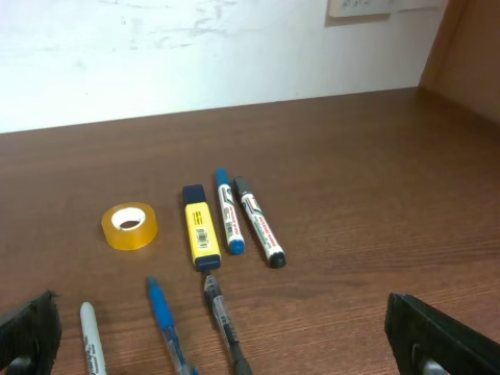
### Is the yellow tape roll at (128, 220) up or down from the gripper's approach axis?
Down.

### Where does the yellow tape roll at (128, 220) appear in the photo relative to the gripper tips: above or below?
Above.

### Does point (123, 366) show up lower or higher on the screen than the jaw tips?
Lower.

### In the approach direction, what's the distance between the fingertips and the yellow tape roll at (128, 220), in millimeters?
233 millimeters.

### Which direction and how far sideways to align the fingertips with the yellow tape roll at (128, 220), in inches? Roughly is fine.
Left by 4 inches.

